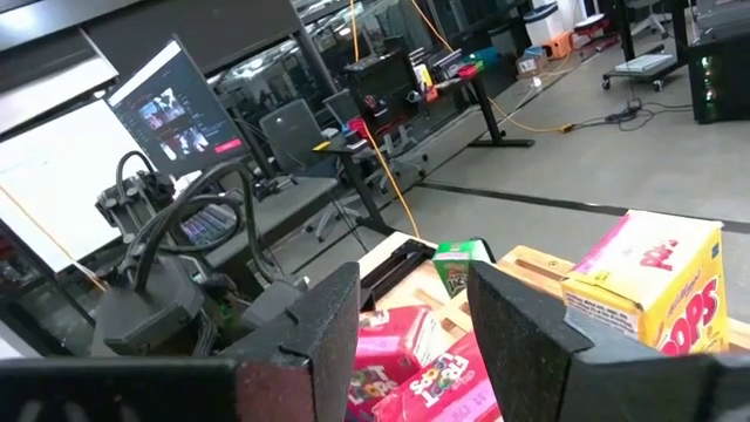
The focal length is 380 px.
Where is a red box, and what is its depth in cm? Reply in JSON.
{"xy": [447, 394], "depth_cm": 17.0}
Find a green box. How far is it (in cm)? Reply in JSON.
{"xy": [457, 253], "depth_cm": 56.6}
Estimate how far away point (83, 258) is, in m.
3.220
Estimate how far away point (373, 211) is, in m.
3.007
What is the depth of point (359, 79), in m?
2.395
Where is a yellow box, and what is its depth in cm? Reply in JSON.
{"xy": [645, 283], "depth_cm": 17.2}
